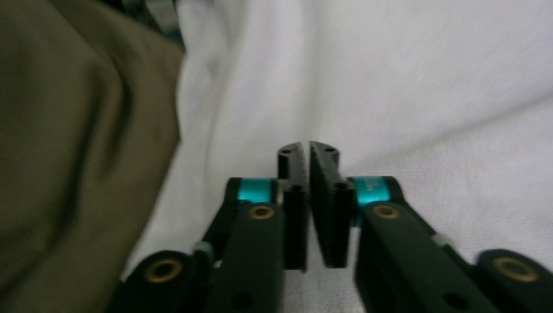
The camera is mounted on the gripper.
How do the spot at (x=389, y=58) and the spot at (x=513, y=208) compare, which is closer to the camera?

Comparing the spot at (x=389, y=58) with the spot at (x=513, y=208), the nearer to the camera is the spot at (x=513, y=208).

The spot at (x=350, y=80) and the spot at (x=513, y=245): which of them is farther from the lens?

Of the spot at (x=350, y=80) and the spot at (x=513, y=245), the camera is farther from the spot at (x=350, y=80).

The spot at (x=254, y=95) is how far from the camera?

The spot at (x=254, y=95) is at a depth of 183 millimeters.

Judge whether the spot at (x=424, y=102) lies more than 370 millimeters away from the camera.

no

